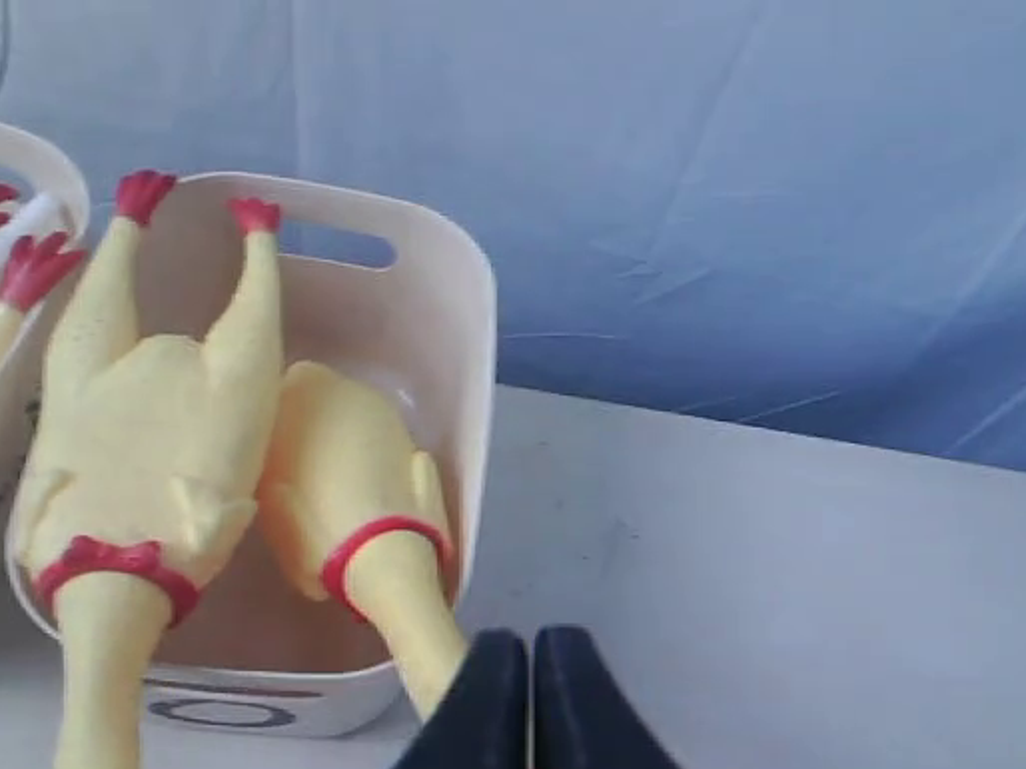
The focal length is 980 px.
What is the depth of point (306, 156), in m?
0.65
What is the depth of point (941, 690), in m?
0.58
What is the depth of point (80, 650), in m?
0.33
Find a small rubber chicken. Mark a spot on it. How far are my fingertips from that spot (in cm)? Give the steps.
Where the fingertips would meet: at (527, 699), depth ≈ 12.0 cm
Small rubber chicken: at (156, 424), depth ≈ 37.5 cm
Forward = object depth - fingertip depth = 37.5 - 12.0 = 25.5 cm
Right of the fingertips ≈ -14.2 cm
Down from the fingertips ≈ -3.7 cm
Total distance = sqrt(forward^2 + right^2 + down^2) = sqrt(25.5^2 + (-14.2)^2 + (-3.7)^2) = 29.4 cm
